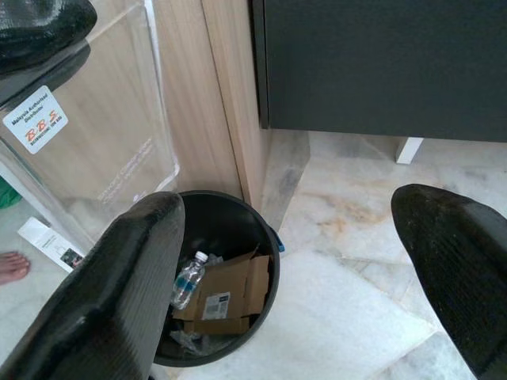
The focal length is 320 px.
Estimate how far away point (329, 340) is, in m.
0.68
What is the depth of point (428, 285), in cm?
8.2
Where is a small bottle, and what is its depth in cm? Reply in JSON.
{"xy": [189, 278], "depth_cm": 72.4}
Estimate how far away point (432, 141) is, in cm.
93.4
